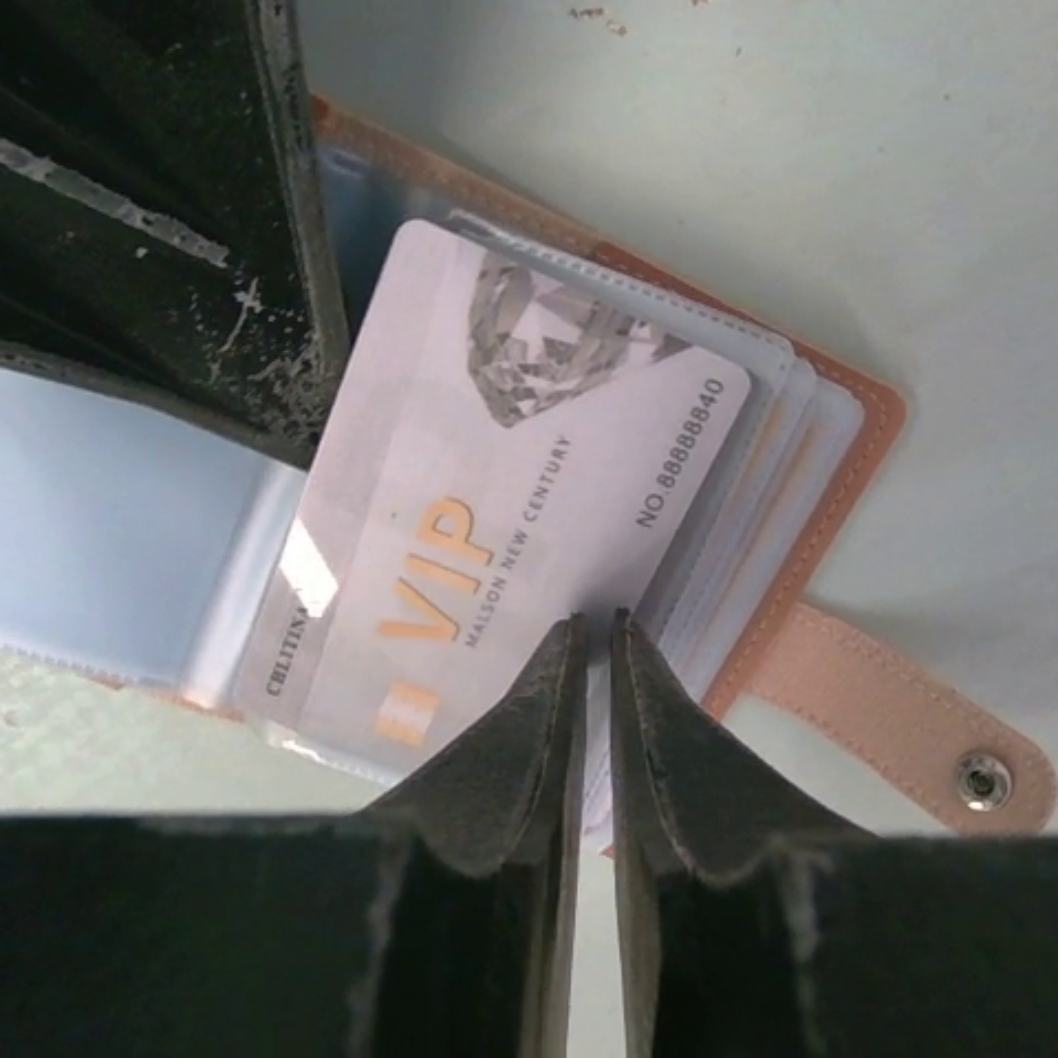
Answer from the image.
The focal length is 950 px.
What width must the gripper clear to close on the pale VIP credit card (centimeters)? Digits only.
5.4
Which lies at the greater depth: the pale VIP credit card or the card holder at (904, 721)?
card holder
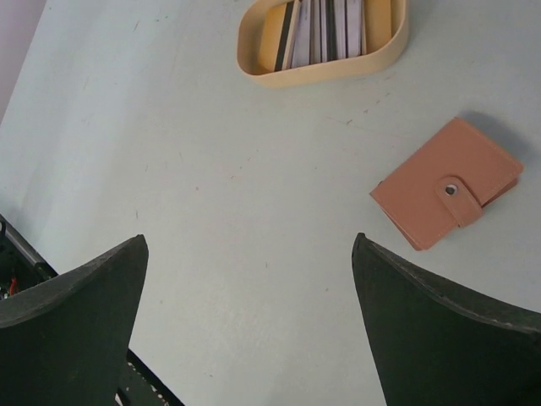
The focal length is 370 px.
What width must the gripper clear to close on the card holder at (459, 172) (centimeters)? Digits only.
10.7
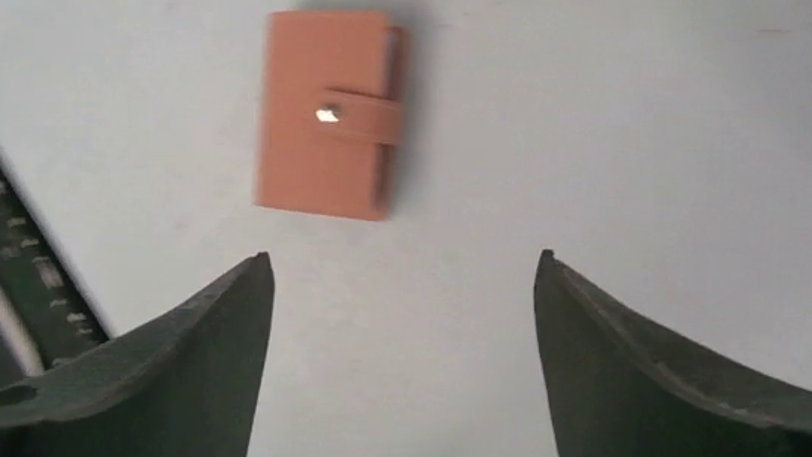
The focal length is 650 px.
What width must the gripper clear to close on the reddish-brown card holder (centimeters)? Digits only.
7.5
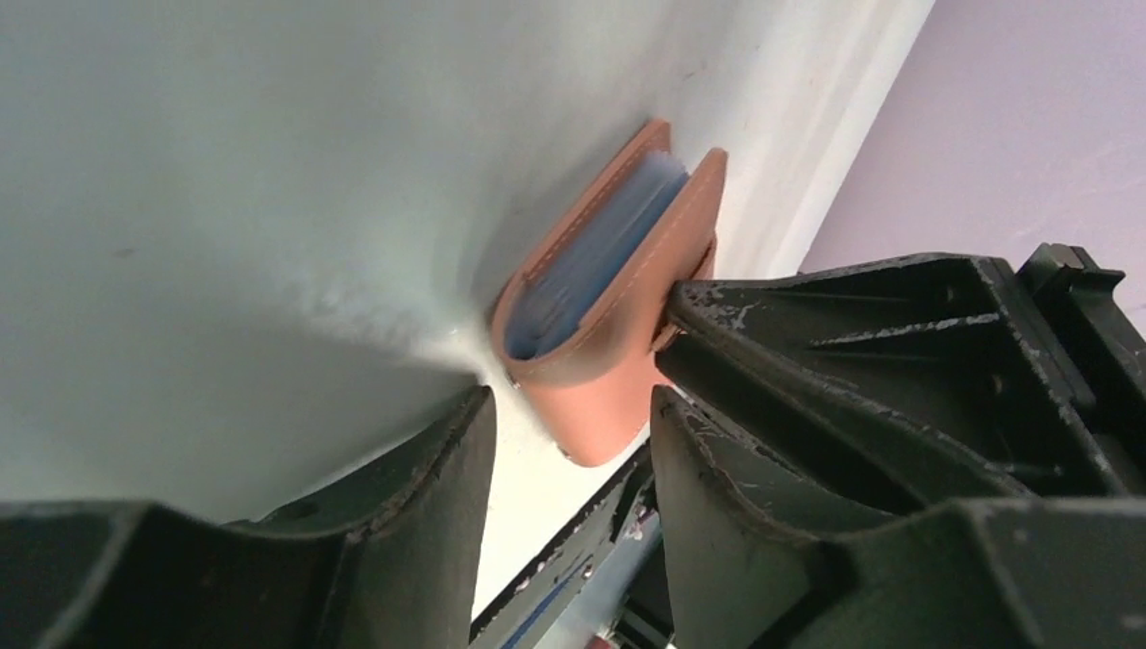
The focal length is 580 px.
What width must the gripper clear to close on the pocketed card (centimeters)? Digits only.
1.4
